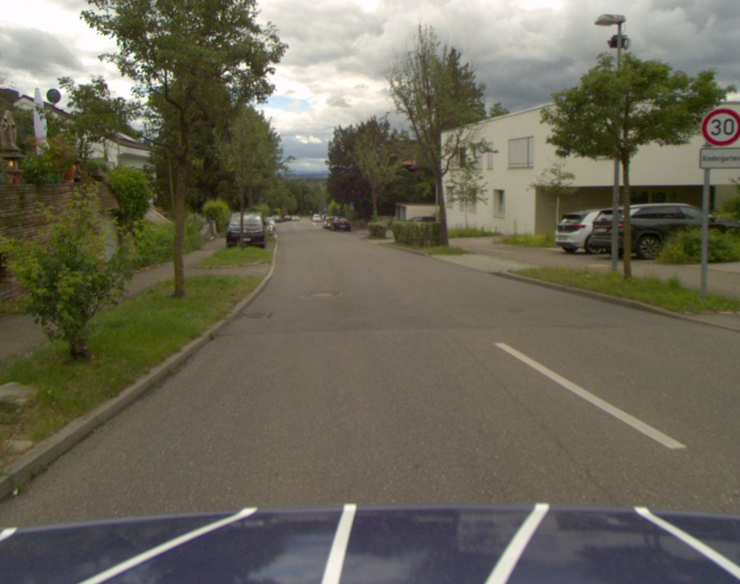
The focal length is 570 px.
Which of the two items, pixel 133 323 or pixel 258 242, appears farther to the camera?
pixel 258 242

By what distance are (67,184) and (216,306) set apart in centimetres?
608

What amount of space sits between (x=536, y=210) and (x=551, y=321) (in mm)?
26866

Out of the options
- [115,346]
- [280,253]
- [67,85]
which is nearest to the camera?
[115,346]

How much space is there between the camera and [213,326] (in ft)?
26.7

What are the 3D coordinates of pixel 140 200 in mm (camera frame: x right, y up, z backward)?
(-7274, 2894, -17418)

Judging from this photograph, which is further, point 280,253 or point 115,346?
point 280,253

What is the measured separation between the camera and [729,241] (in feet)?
51.0

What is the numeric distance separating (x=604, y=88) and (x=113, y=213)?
1354cm

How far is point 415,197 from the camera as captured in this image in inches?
2447

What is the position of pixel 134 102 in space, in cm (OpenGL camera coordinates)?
(-411, 328, -939)

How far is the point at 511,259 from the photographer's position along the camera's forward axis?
64.1 feet

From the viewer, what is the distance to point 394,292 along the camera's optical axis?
11.9 metres

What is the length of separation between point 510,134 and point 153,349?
34.6 m

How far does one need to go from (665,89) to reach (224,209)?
121 ft

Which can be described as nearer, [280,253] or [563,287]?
[563,287]

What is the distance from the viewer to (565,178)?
26.5 meters

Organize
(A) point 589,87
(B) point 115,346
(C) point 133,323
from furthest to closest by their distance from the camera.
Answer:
(A) point 589,87
(C) point 133,323
(B) point 115,346

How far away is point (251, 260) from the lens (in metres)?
19.2

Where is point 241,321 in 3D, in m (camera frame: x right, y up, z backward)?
(-2.07, -0.45, -9.14)

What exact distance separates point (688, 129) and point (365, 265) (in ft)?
34.8

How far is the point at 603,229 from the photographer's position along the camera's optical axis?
1756 cm

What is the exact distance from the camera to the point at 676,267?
1560 cm
